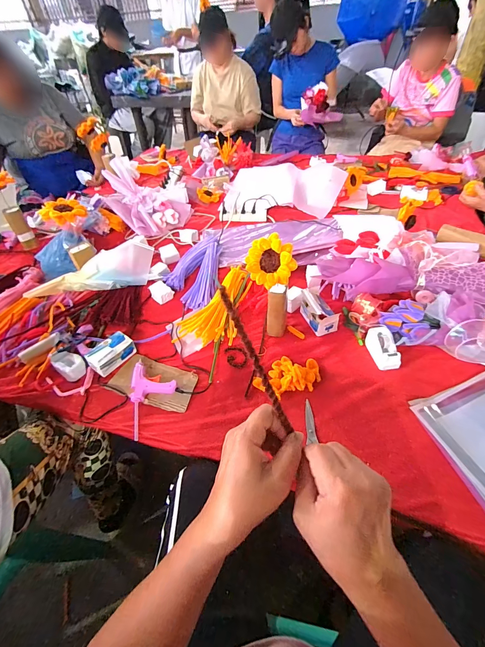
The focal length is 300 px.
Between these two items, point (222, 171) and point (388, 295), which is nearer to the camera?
point (388, 295)

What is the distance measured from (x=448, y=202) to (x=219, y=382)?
1.291 meters

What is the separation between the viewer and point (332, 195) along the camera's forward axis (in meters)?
1.295

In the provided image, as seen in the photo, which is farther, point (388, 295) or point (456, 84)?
point (456, 84)

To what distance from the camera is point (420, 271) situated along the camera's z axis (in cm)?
81.1

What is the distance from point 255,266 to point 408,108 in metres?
1.821

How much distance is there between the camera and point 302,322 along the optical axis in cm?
85.8

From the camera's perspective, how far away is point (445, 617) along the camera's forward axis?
1.560 feet

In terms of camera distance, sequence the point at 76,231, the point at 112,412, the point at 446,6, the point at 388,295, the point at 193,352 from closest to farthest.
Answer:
1. the point at 112,412
2. the point at 193,352
3. the point at 388,295
4. the point at 76,231
5. the point at 446,6

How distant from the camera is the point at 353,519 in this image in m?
0.243

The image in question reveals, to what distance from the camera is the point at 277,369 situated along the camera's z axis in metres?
0.736

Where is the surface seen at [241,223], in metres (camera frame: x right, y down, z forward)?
(-0.003, -0.433, 1.308)

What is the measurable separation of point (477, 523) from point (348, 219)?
34.24 inches

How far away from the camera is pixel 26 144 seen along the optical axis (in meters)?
1.554

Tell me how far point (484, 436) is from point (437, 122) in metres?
1.856

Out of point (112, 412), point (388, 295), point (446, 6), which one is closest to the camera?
point (112, 412)

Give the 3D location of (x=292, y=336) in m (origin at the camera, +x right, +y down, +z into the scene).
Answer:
(0.136, 0.034, 0.813)

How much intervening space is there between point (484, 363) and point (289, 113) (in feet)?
6.035

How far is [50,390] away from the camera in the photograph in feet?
2.418

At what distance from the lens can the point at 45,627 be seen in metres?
0.837

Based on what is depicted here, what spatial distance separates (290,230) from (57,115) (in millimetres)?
1435

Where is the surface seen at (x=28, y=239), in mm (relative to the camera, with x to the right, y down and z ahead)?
(-872, -341, 1231)
